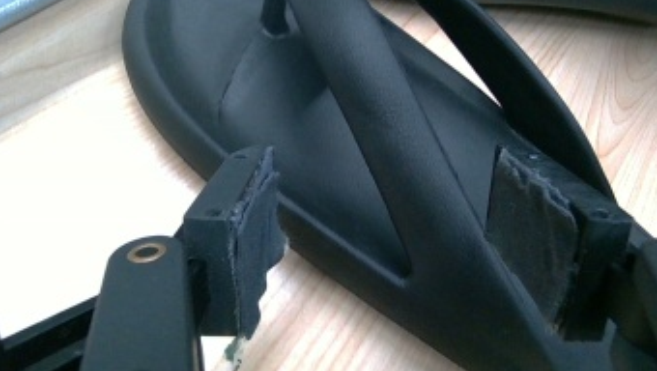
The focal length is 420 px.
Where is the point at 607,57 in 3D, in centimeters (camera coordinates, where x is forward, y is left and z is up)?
(25.7, -17.8, 8.2)

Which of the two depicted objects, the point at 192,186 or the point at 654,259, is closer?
the point at 654,259

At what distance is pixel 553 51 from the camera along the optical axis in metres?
0.25

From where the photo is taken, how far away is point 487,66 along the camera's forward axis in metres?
0.17

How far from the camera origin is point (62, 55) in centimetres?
17.5

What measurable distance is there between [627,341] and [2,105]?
0.670 feet

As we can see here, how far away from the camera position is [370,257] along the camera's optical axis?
0.14 meters

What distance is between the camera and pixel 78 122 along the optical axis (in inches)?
6.50

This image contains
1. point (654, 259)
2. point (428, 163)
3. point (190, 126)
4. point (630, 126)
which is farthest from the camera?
point (630, 126)

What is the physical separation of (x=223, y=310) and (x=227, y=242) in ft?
0.04

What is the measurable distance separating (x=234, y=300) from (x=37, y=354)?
0.03 metres

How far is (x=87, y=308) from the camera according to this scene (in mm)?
69

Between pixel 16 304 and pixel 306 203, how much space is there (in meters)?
0.10

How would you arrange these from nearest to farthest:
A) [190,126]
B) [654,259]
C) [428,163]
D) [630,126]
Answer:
[654,259] → [428,163] → [190,126] → [630,126]

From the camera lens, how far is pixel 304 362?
0.485 feet

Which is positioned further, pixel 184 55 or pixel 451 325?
pixel 184 55

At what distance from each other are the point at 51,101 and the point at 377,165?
13.2 cm

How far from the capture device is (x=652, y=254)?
0.210 ft

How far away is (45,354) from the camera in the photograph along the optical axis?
0.07 metres

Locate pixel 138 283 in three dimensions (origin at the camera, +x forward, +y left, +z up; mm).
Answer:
(63, 28, -14)

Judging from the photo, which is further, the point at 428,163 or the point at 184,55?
the point at 184,55

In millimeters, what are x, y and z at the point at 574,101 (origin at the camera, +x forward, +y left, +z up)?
(234, -142, 48)
